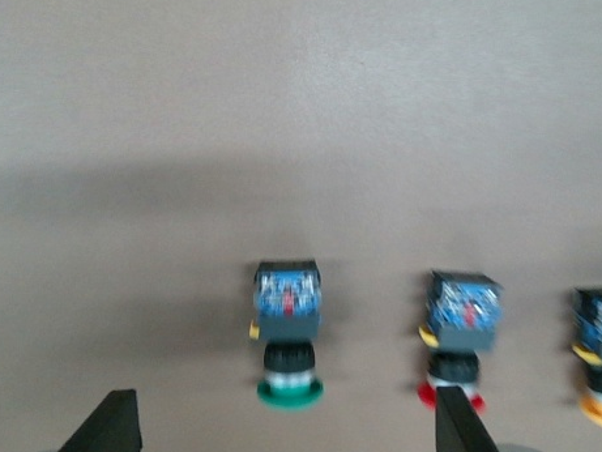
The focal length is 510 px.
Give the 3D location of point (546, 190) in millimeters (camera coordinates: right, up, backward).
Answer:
(140, 21, -282)

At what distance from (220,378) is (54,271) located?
0.371ft

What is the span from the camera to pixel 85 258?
0.948 ft

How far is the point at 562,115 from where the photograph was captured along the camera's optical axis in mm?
273

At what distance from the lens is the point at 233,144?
276 mm

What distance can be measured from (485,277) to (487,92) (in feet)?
0.338

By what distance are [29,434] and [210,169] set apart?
19.6 centimetres

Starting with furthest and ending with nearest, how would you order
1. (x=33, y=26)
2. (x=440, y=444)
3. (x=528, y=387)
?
(x=528, y=387)
(x=33, y=26)
(x=440, y=444)

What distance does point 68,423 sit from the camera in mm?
310

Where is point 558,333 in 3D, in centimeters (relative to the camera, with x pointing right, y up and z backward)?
(15.6, -6.5, -30.1)

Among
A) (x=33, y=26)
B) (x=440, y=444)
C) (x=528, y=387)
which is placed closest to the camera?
(x=440, y=444)

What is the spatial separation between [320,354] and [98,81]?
0.196m

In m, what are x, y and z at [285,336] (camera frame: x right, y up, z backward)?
(-0.008, -0.058, -0.268)

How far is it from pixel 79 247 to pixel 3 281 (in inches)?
1.90

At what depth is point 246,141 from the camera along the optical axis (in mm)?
275

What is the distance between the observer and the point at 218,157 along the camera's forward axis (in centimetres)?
27.7

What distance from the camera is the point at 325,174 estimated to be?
0.279 m

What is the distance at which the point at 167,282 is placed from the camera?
0.959 feet

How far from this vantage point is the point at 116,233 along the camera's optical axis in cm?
28.6

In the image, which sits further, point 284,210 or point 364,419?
point 364,419

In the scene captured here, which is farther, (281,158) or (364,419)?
(364,419)

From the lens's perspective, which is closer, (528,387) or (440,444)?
(440,444)

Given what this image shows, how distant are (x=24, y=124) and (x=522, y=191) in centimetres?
27.7
